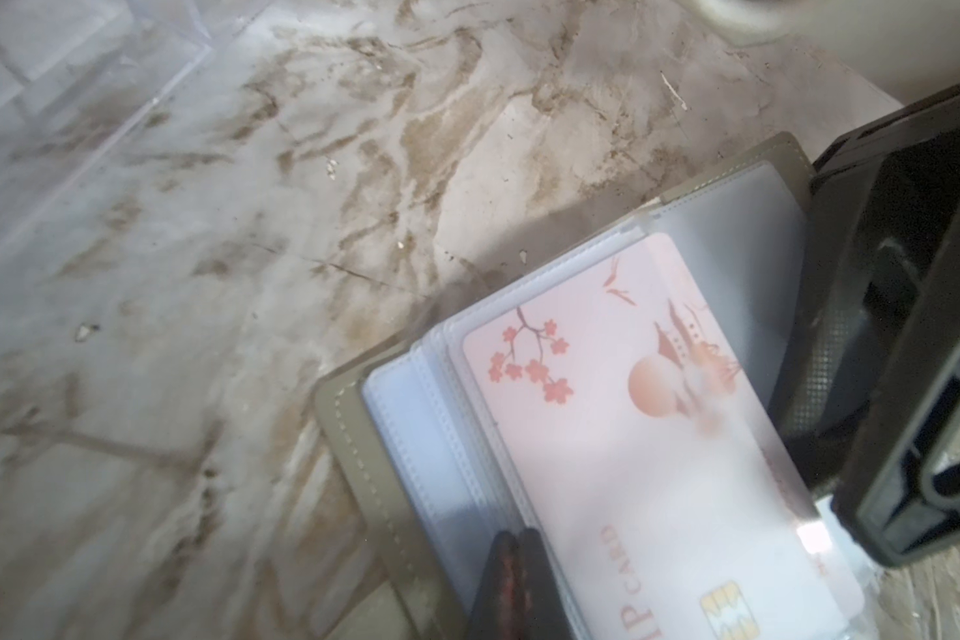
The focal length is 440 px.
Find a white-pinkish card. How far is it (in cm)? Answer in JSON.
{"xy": [708, 578], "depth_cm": 8.9}
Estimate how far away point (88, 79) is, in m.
0.105
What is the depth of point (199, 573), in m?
0.083
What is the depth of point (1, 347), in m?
0.084
